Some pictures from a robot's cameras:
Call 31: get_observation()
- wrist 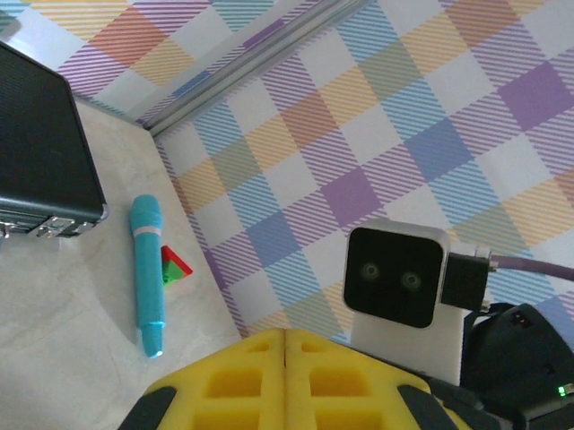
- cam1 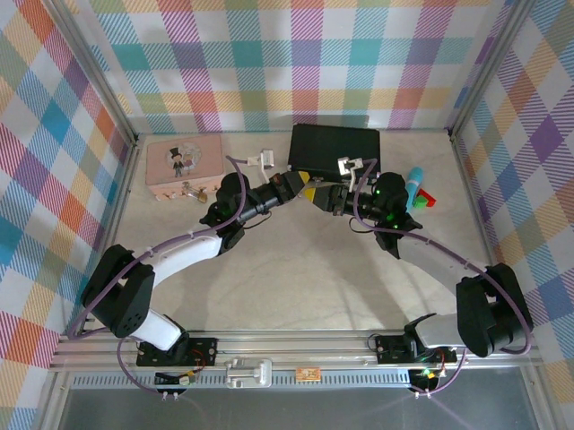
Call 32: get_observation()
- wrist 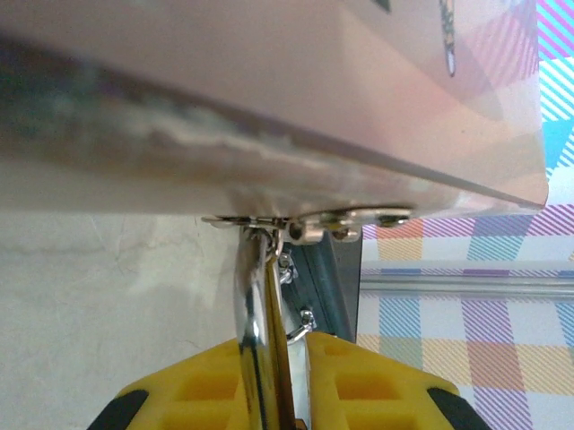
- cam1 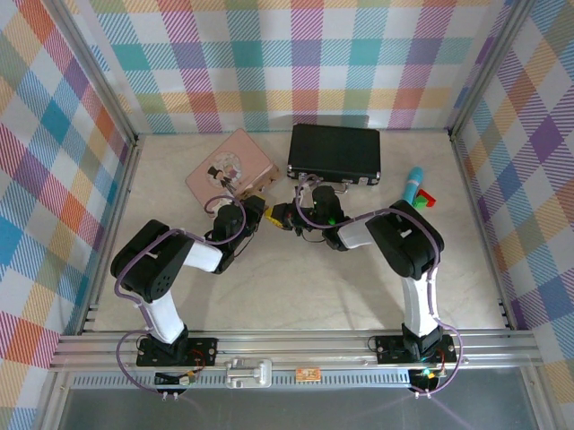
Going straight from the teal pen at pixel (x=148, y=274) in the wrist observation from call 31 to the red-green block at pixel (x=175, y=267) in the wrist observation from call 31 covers 5.6 cm.
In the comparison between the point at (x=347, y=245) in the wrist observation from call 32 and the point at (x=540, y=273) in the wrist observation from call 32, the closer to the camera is the point at (x=347, y=245) in the wrist observation from call 32.
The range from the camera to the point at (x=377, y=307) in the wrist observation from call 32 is 81.8 cm.
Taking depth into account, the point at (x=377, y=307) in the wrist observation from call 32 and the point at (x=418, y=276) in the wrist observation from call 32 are 11.7 cm apart.
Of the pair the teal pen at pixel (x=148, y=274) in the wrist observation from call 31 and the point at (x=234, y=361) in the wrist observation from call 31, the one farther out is the teal pen at pixel (x=148, y=274) in the wrist observation from call 31.
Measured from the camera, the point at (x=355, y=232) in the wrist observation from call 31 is 16.2 cm away.
